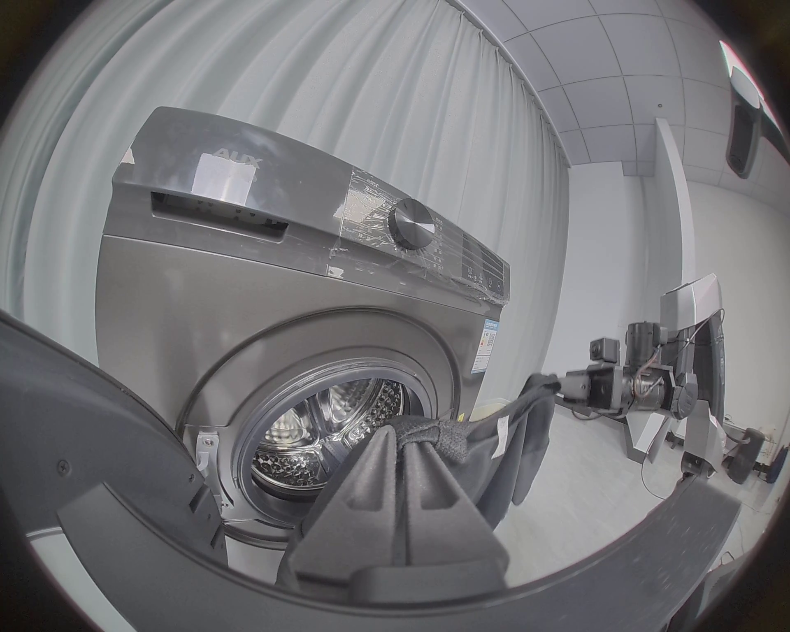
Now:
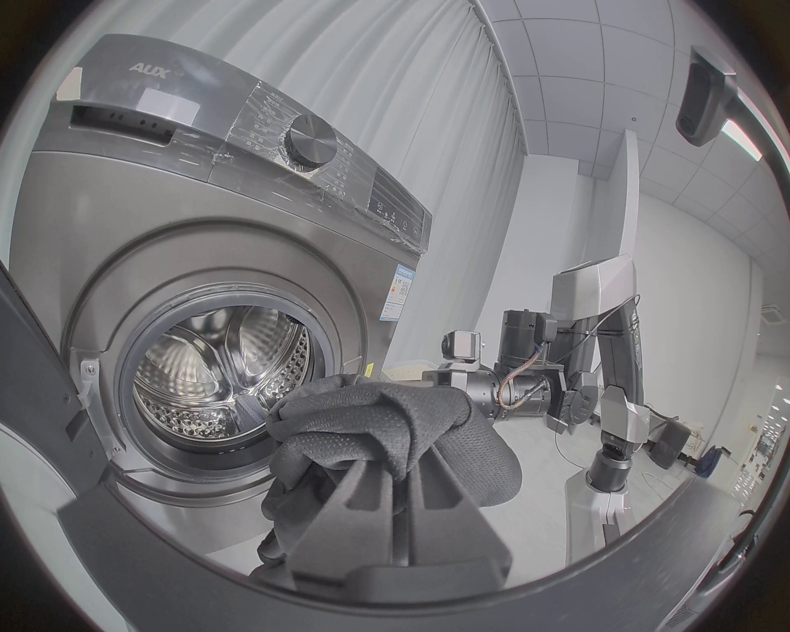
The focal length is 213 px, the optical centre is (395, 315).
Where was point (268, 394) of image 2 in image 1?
[352, 438]
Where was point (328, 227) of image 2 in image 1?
[430, 300]
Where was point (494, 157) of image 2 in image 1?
[541, 179]
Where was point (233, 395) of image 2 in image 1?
[319, 440]
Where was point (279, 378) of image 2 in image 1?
[364, 424]
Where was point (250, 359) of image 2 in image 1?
[336, 408]
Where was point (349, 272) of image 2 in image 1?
[447, 336]
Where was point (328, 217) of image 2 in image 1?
[430, 291]
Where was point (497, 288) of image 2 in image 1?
[564, 312]
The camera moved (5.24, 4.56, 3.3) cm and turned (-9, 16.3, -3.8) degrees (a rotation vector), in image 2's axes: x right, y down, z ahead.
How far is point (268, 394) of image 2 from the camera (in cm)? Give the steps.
Same point in image 1: (352, 438)
Lens distortion: too large to triangulate
Depth: about 54.4 cm
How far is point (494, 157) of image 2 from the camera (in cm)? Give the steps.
Same point in image 1: (541, 179)
Lens distortion: too large to triangulate
Depth: about 148.4 cm
